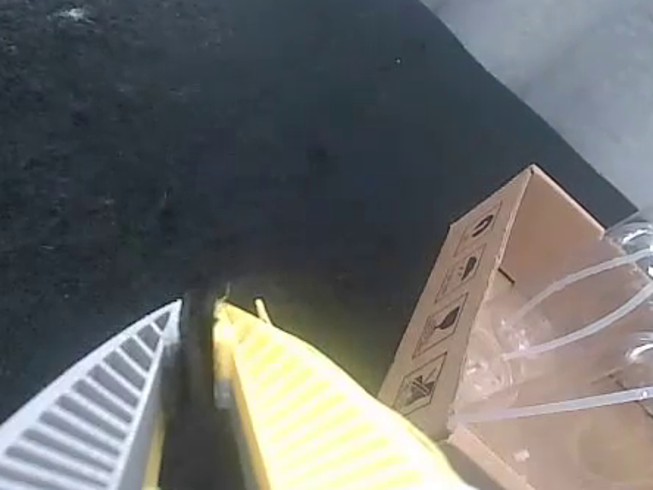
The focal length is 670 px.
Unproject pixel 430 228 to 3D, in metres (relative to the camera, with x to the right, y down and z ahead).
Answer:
(0.049, -0.008, 0.323)

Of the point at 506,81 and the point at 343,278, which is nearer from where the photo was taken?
the point at 343,278

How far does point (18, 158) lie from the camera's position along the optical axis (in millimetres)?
211

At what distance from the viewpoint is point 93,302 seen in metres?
0.202

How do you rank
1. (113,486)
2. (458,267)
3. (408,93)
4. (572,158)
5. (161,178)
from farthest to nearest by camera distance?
(572,158) > (408,93) > (458,267) > (161,178) > (113,486)

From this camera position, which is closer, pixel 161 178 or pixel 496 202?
pixel 161 178

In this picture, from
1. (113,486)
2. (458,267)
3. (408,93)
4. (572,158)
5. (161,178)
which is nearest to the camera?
(113,486)

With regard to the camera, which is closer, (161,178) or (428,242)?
(161,178)

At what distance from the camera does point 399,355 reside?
0.264 m

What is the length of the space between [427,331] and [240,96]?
127mm

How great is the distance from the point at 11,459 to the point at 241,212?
0.177 meters

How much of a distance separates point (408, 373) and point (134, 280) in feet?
0.335

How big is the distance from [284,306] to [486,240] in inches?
3.56

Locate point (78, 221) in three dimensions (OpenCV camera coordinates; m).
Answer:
(-0.081, -0.008, 0.213)

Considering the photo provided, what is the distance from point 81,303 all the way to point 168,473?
0.056m

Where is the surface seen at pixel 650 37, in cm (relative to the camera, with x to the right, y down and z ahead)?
(21.0, -13.5, 45.2)

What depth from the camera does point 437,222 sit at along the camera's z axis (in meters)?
0.328

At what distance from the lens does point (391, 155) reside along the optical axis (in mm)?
334

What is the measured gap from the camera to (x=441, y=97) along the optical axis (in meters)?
0.391

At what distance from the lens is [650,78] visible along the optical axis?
45.9 centimetres

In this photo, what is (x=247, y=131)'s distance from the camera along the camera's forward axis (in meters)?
0.281

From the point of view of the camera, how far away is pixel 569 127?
0.482m

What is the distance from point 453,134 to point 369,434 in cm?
30.3
